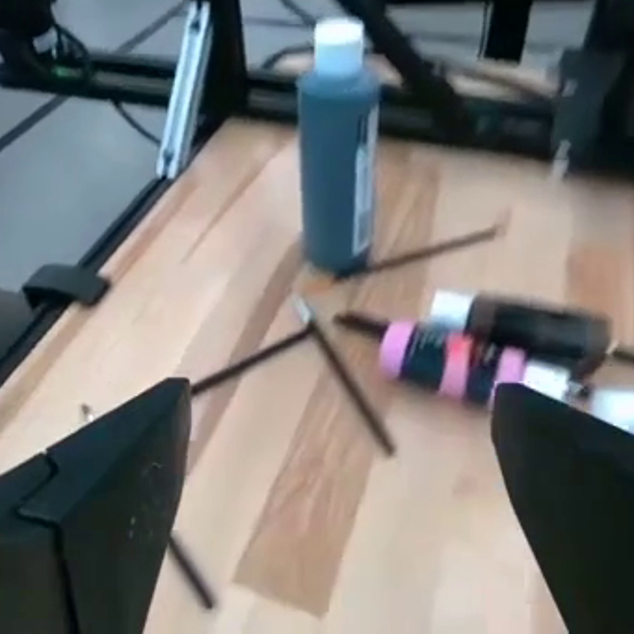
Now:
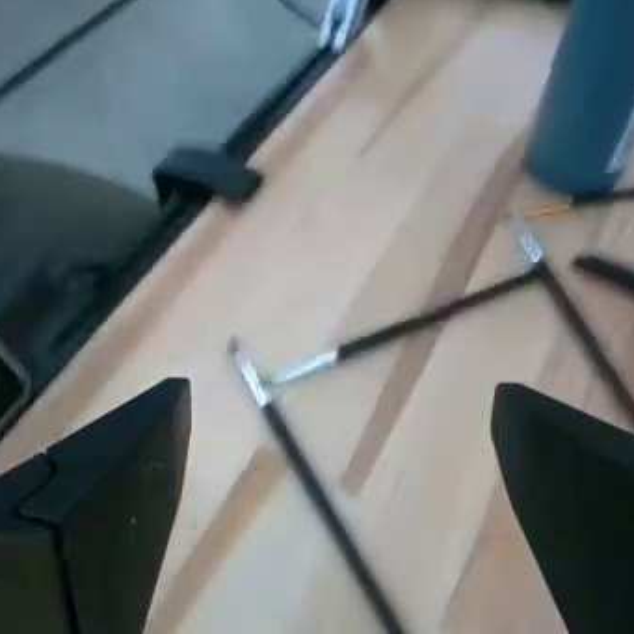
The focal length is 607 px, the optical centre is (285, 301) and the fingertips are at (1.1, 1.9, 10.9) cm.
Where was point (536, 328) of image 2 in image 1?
[308, 368]
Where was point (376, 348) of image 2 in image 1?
[195, 397]
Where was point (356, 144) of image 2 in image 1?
[182, 250]
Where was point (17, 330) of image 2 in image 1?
out of view
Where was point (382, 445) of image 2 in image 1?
[195, 466]
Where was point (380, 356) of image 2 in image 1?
[197, 403]
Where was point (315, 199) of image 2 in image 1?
[150, 295]
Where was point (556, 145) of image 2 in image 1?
[316, 238]
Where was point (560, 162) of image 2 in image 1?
[320, 248]
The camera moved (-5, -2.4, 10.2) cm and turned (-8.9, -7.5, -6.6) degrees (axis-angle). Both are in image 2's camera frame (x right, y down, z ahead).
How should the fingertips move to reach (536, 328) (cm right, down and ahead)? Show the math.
In image 1: (308, 368)
Lens distortion: small
Corrected for the turn = (308, 368) rotated by (8.9, 7.5, 6.6) degrees = (386, 281)
Parallax in x = 386 − 536 = -150 px
Pixels from centre = 386 − 285 = 101 px
Depth = (focal length × move right − pixels from centre × move ahead) / parallax = (607 × (-5) − 101 × 10.2) / (-150) = (-3035 − 1030.2) / (-150) = -4065.2 / (-150) = 27.1 cm
Right of the camera = (x − centre x) × depth / focal length = (536 − 285) × 27.1 / 607 = 11.2 cm
Down from the camera = (y − centre y) × depth / focal length = (328 − 301) × 27.1 / 607 = 1.2 cm
From the fingertips = (right, down, depth) − fingertips = (11.2, 1.2, 27.1) − (1.1, 1.9, 10.9) = (10.1, -0.7, 16.2) cm
Would closing now pinch that exact spot? no
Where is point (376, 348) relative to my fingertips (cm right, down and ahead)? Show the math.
In image 1: (195, 397)
Lens distortion: small
Corrected for the turn = (195, 397) rotated by (8.9, 7.5, 6.6) degrees = (271, 295)
Parallax in x = 271 − 376 = -105 px
Pixels from centre = 271 − 285 = -14 px
Depth = (focal length × move right − pixels from centre × move ahead) / parallax = (607 × (-5) − (-14) × 10.2) / (-105) = (-3035 − (-142.8)) / (-105) = -2892.2 / (-105) = 27.5 cm
Right of the camera = (x − centre x) × depth / focal length = (376 − 285) × 27.5 / 607 = 4.1 cm
Down from the camera = (y − centre y) × depth / focal length = (348 − 301) × 27.5 / 607 = 2.1 cm
From the fingertips = (right, down, depth) − fingertips = (4.1, 2.1, 27.5) − (1.1, 1.9, 10.9) = (3.0, 0.2, 16.6) cm
Would closing now pinch that exact spot? no
